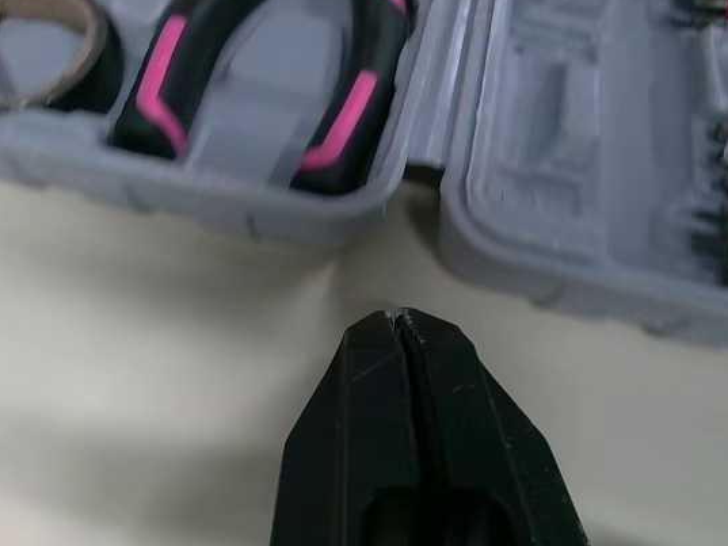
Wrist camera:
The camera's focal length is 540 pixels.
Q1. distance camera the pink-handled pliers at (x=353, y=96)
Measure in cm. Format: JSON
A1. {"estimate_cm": 11.5}

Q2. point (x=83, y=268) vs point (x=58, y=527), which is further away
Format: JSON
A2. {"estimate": "point (x=83, y=268)"}

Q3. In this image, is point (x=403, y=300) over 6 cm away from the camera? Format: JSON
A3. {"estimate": true}

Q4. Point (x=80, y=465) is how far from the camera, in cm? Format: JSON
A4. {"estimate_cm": 9.5}

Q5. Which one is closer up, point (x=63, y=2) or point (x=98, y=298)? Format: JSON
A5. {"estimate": "point (x=98, y=298)"}

